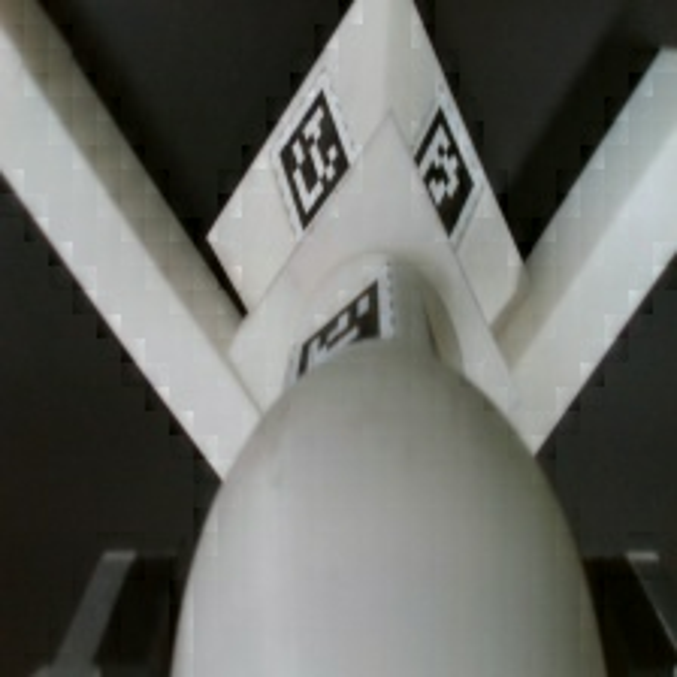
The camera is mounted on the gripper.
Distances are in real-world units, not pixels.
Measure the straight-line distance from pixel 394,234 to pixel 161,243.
8.4cm

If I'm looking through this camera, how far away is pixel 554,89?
17.3cm

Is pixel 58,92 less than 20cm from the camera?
yes

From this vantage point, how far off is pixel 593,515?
20.9cm

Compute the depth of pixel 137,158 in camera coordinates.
17.4cm

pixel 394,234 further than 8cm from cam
yes

